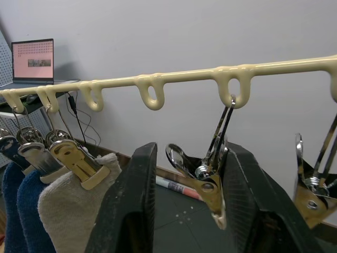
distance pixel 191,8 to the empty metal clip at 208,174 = 76.5cm
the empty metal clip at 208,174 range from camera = 9.4cm
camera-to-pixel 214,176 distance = 9.2cm
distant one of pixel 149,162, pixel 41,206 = Pixel 41,206
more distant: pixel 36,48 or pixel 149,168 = Pixel 36,48
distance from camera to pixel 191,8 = 72.1cm
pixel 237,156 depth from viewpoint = 8.0cm
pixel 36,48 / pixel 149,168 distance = 120.4cm
